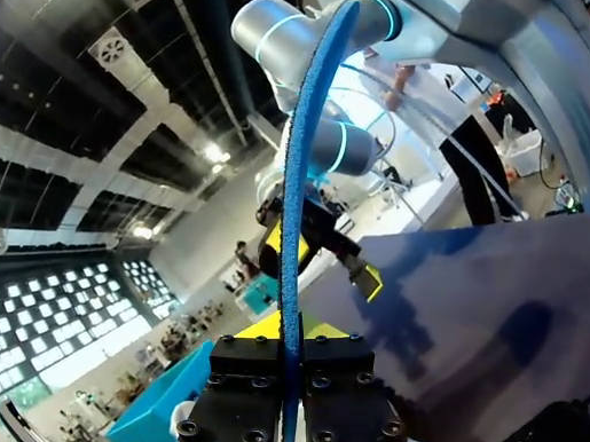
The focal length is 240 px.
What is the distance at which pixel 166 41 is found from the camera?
2.964m

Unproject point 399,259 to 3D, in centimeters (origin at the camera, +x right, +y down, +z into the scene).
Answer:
(24.1, 8.9, 52.0)

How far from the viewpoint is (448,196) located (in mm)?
2518

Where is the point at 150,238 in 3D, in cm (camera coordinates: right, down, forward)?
(-468.5, 58.3, 688.3)

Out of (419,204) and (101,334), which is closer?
(419,204)

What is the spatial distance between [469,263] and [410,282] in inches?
4.97

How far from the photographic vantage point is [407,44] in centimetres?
38.0

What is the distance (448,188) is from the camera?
252.8cm

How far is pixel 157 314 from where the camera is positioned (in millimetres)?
6092

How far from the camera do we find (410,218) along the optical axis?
8.285ft

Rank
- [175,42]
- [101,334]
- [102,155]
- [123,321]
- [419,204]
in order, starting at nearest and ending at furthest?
[419,204], [175,42], [102,155], [101,334], [123,321]

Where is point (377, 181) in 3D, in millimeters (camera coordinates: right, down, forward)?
(1291, -617, 3615)

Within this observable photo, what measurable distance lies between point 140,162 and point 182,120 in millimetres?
1424

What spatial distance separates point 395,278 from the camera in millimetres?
453

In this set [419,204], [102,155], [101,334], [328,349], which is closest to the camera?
[328,349]

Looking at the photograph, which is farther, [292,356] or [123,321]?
[123,321]

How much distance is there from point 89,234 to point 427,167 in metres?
7.757

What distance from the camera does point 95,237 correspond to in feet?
16.510

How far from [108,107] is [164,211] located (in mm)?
4144

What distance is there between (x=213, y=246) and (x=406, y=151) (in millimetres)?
5638

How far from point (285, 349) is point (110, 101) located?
496.9 cm

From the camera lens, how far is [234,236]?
674.3cm

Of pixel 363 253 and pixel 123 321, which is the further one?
pixel 123 321
